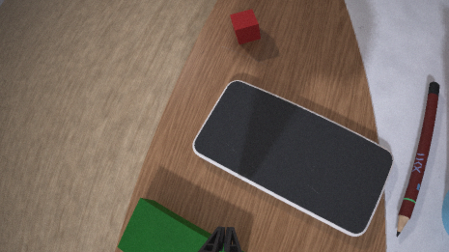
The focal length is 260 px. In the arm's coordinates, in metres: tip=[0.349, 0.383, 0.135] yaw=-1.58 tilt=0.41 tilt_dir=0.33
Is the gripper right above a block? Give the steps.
Block: at (165, 242)
Where the gripper would land: (237, 228)
Error right in the image ≈ -0.048 m
Error up in the image ≈ -0.012 m
Image right, in the arm's axes = (cos(yaw), sin(yaw)) = (cos(-1.58), sin(-1.58)) = (-0.009, -1.000)
Image up, in the arm's axes = (-sin(yaw), cos(yaw)) = (1.000, -0.009)
Move = error right * image right + error up * image up = -0.048 * (-0.009, -1.000) + (-0.012) * (1.000, -0.009) = (-0.012, 0.048) m
Goal = tip + move = (0.349, 0.383) + (-0.012, 0.048) = (0.337, 0.431) m
Distance to move = sqrt((-0.012)^2 + 0.048^2) = 0.049 m
Lined up (within 0.02 m)? 0.049 >= 0.02, so no
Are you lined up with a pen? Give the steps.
Pen: at (420, 157)
Where the gripper would land: (237, 228)
Error right in the image ≈ 0.143 m
Error up in the image ≈ 0.050 m
Image right, in the arm's axes = (cos(yaw), sin(yaw)) = (cos(-1.58), sin(-1.58)) = (-0.009, -1.000)
Image up, in the arm's axes = (-sin(yaw), cos(yaw)) = (1.000, -0.009)
Move = error right * image right + error up * image up = 0.143 * (-0.009, -1.000) + 0.050 * (1.000, -0.009) = (0.049, -0.143) m
Goal = tip + move = (0.349, 0.383) + (0.049, -0.143) = (0.398, 0.240) m
Distance to move = sqrt(0.049^2 + (-0.143)^2) = 0.151 m
Lined up (within 0.02 m)? 0.151 >= 0.02, so no
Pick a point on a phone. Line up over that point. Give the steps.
Phone: at (295, 155)
Where the gripper would land: (237, 228)
Error right in the image ≈ 0.043 m
Error up in the image ≈ 0.053 m
Image right, in the arm's axes = (cos(yaw), sin(yaw)) = (cos(-1.58), sin(-1.58)) = (-0.009, -1.000)
Image up, in the arm's axes = (-sin(yaw), cos(yaw)) = (1.000, -0.009)
Move = error right * image right + error up * image up = 0.043 * (-0.009, -1.000) + 0.053 * (1.000, -0.009) = (0.053, -0.043) m
Goal = tip + move = (0.349, 0.383) + (0.053, -0.043) = (0.402, 0.340) m
Distance to move = sqrt(0.053^2 + (-0.043)^2) = 0.068 m
Already lined up (within 0.02 m)? 0.068 >= 0.02, so no
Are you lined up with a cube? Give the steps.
Cube: at (245, 26)
Where the gripper would land: (237, 228)
Error right in the image ≈ 0.005 m
Error up in the image ≈ 0.167 m
Image right, in the arm's axes = (cos(yaw), sin(yaw)) = (cos(-1.58), sin(-1.58)) = (-0.009, -1.000)
Image up, in the arm's axes = (-sin(yaw), cos(yaw)) = (1.000, -0.009)
Move = error right * image right + error up * image up = 0.005 * (-0.009, -1.000) + 0.167 * (1.000, -0.009) = (0.167, -0.007) m
Goal = tip + move = (0.349, 0.383) + (0.167, -0.007) = (0.516, 0.376) m
Distance to move = sqrt(0.167^2 + (-0.007)^2) = 0.167 m
Lined up (within 0.02 m)? 0.167 >= 0.02, so no
